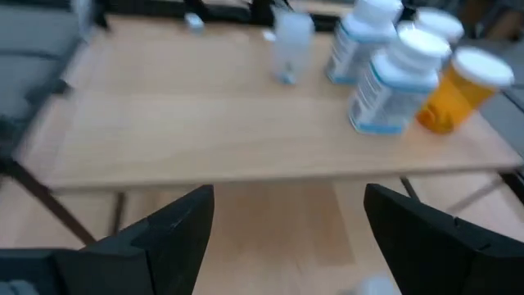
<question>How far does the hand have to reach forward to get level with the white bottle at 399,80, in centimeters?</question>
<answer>10 cm</answer>
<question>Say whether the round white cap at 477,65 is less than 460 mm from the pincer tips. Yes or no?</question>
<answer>yes</answer>
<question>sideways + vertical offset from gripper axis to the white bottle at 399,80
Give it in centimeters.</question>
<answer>right 9 cm, up 3 cm</answer>
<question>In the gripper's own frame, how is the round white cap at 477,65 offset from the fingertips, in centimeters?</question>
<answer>right 16 cm, up 4 cm, forward 12 cm</answer>
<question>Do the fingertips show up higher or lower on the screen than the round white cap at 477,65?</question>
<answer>lower</answer>
